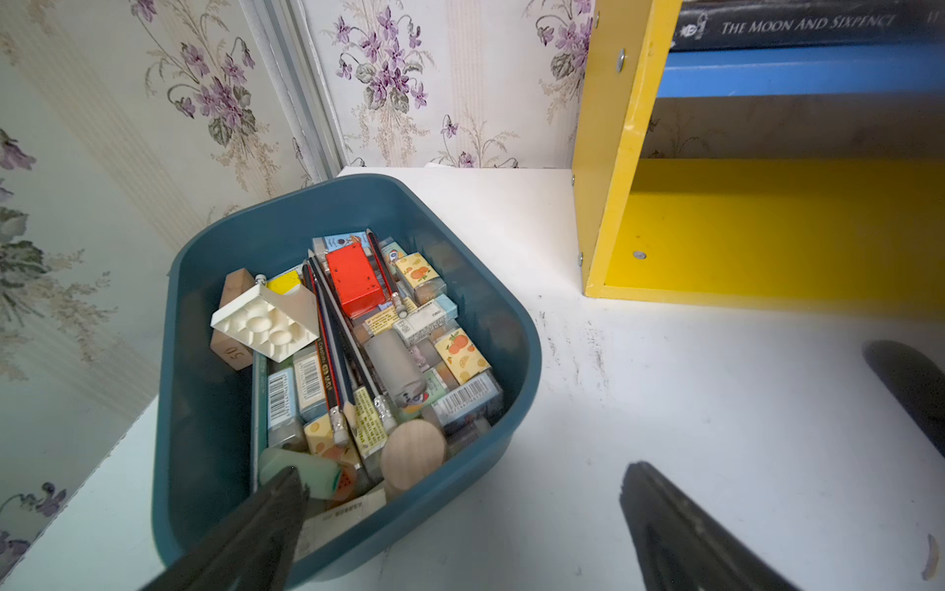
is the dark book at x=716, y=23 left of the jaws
No.
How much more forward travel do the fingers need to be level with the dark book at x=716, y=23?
12.8 cm.
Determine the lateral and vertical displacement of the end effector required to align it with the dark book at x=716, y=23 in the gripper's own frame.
Right 11.7 cm, then up 12.3 cm.
